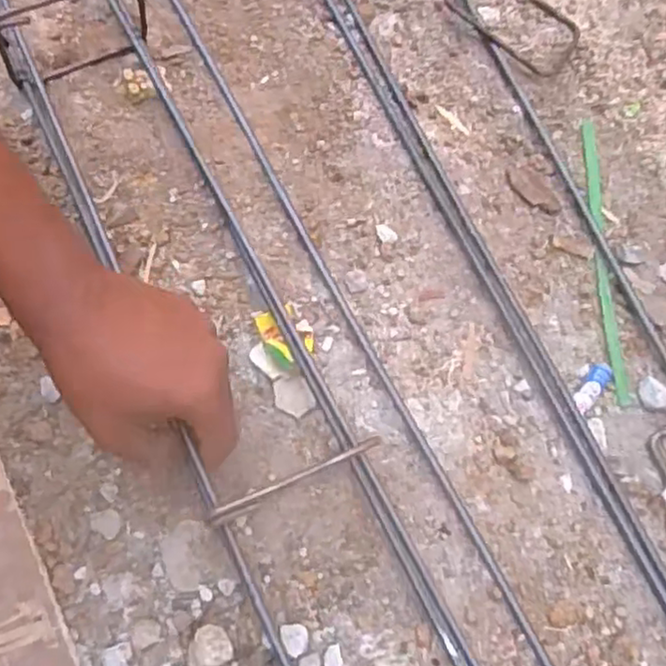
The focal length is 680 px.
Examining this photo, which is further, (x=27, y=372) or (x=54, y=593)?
(x=27, y=372)

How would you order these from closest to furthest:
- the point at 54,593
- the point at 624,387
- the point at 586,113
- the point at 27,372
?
the point at 54,593, the point at 27,372, the point at 624,387, the point at 586,113

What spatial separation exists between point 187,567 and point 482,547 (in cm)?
19.5

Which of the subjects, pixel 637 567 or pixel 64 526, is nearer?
pixel 64 526

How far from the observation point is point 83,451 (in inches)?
17.69

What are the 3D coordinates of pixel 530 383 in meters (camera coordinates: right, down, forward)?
(0.141, 0.036, 0.512)

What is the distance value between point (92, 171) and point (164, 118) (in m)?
0.072

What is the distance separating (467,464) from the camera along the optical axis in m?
0.484

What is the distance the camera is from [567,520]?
0.478 metres

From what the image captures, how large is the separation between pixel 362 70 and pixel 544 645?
1.472 ft

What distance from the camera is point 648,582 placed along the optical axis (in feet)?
1.556

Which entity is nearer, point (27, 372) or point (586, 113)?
point (27, 372)

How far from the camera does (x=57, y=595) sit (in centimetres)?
42.0

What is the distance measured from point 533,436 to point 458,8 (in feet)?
1.213

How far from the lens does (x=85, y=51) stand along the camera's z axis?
546 mm

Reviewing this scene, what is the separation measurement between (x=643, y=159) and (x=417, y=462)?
1.041ft

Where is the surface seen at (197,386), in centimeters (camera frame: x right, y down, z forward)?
(-7.2, 2.8, 35.3)

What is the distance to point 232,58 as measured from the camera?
56.1cm

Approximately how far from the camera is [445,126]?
0.569 metres

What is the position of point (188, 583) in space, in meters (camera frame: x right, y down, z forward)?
(-0.095, 0.163, 0.435)

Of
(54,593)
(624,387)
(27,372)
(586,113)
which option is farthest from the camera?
(586,113)

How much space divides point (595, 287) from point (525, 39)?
0.745 ft

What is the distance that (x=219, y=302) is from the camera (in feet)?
1.631
